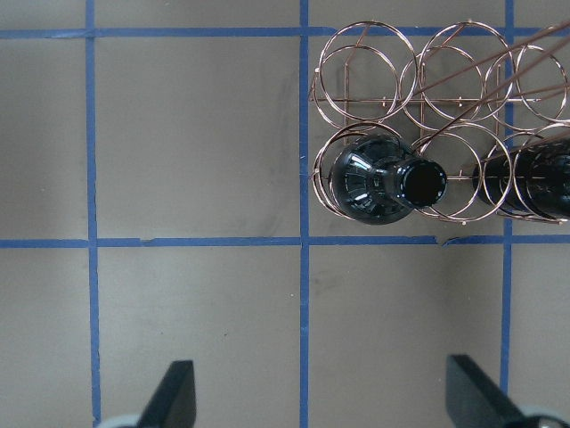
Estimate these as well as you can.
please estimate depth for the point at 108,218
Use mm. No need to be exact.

475 mm

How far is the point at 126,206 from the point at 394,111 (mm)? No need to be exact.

312 mm

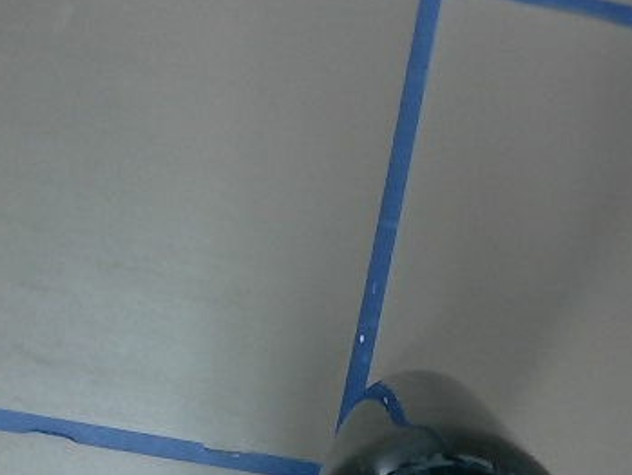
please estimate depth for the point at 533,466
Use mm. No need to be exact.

195 mm

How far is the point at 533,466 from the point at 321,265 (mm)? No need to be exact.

206 mm

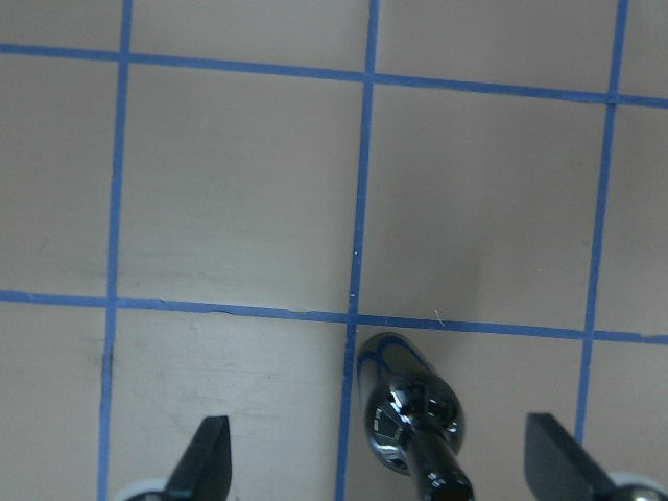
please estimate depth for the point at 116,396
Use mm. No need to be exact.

491 mm

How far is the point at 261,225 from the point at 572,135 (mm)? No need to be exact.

327 mm

